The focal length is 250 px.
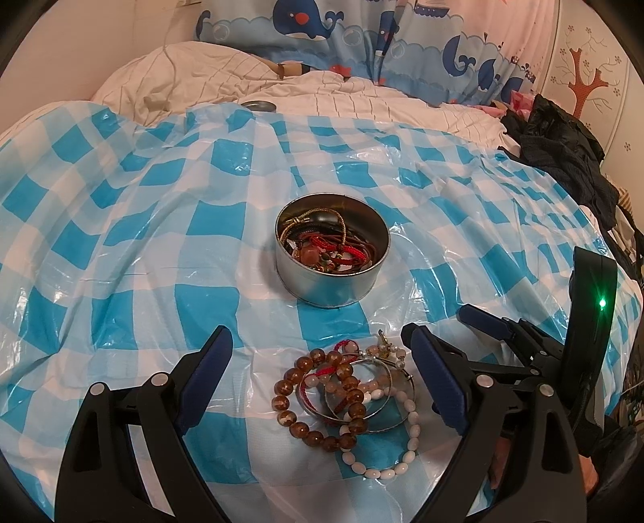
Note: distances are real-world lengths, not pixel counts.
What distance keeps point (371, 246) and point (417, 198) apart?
6.20 inches

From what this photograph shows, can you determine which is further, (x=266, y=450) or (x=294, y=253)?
(x=294, y=253)

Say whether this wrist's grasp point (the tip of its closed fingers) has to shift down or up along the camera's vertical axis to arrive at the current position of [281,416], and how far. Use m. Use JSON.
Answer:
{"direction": "down", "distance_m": 0.068}

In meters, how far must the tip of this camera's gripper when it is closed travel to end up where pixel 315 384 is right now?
0.06

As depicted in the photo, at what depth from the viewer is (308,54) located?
28.74 inches

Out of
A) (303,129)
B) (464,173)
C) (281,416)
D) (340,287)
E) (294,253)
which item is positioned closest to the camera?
(281,416)

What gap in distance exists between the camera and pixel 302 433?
13.3cm

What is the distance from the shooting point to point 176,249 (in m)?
0.20

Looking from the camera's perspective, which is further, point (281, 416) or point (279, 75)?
point (279, 75)

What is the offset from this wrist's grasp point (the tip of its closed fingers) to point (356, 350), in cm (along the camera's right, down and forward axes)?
(2.8, 3.3, 5.2)

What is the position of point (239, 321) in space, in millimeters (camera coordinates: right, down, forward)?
(-60, 44, 173)

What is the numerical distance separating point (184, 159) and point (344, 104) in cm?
52.4

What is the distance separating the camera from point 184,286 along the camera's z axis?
0.588 ft

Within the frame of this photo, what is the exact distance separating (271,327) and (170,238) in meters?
0.12

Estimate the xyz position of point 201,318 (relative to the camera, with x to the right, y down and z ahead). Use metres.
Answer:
(-0.091, 0.043, 0.172)

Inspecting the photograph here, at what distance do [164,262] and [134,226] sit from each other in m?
0.05

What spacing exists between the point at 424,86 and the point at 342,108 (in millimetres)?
473

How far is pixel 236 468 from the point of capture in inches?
4.05

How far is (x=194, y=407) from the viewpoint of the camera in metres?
0.07

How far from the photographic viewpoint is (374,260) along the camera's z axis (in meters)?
0.22

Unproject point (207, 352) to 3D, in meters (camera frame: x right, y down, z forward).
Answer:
(-0.046, 0.037, 0.089)

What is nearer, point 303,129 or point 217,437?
point 217,437

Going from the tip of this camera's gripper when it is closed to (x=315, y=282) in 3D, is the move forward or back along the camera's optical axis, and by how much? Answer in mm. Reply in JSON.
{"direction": "forward", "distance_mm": 55}

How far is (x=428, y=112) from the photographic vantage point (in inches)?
26.19

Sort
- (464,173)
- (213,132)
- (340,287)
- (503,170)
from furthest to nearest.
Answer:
(503,170) → (464,173) → (213,132) → (340,287)

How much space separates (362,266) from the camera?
0.22 meters

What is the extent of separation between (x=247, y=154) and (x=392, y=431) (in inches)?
13.25
